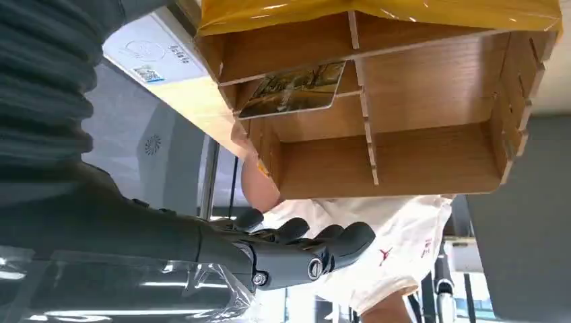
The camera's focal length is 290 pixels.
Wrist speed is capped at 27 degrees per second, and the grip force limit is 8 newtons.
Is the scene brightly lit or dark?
Brightly lit
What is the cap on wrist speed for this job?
The wrist speed is capped at 27 degrees per second.
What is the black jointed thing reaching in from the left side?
It is a robotic hand with black fingers.
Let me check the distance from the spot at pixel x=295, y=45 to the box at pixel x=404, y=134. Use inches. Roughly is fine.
6
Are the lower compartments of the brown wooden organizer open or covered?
Open at the front
